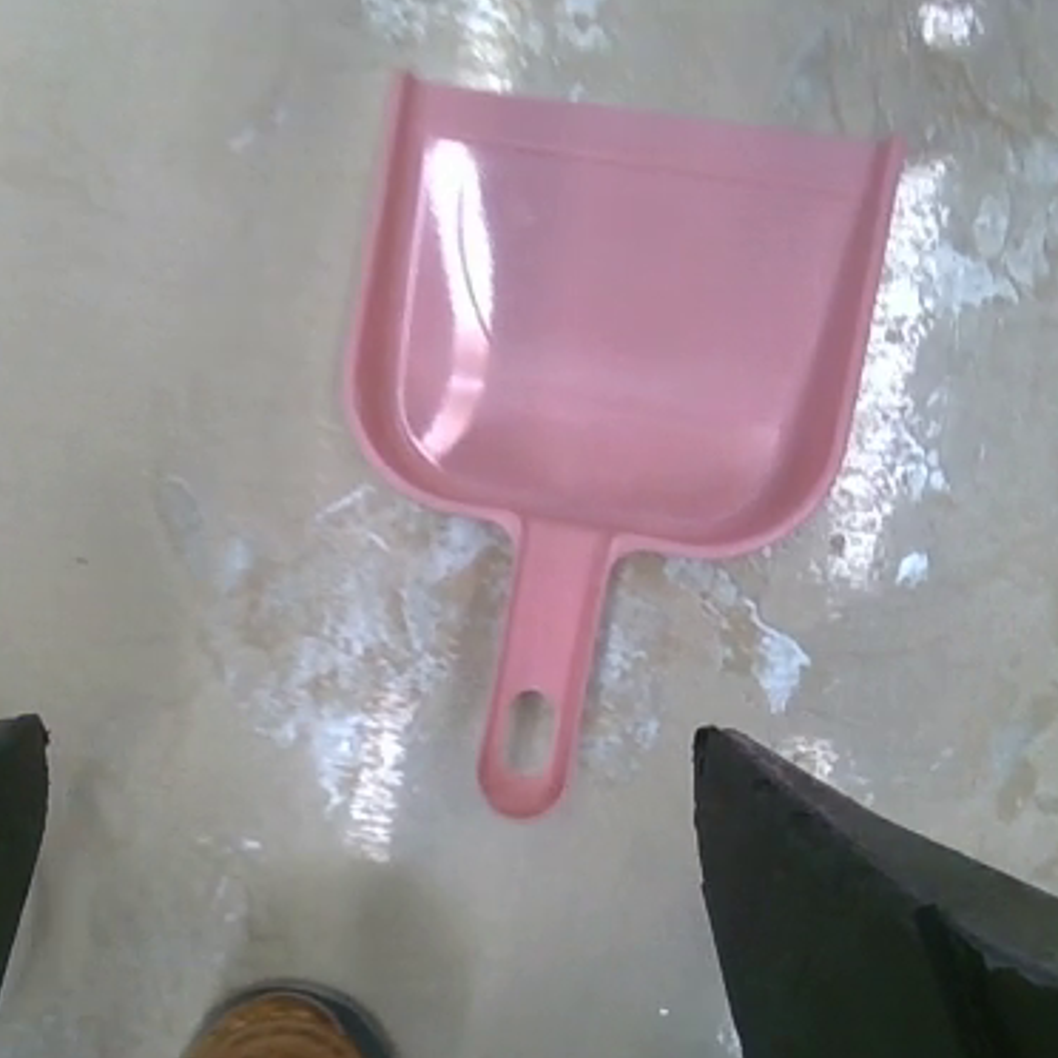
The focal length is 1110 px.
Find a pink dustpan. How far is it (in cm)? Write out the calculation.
Position in the image: (618, 302)
Opposite edges: (531, 815), (649, 114)
Size in the image = √((649 − 531)² + (815 − 114)²) = 711 px
Actual size ≈ 21.1 cm
Depth = focal length × actual size / size in the image = 1110 × 21.1 / 711 = 32.9 cm
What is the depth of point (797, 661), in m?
0.330
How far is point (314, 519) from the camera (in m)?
0.345
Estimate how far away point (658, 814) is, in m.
0.340
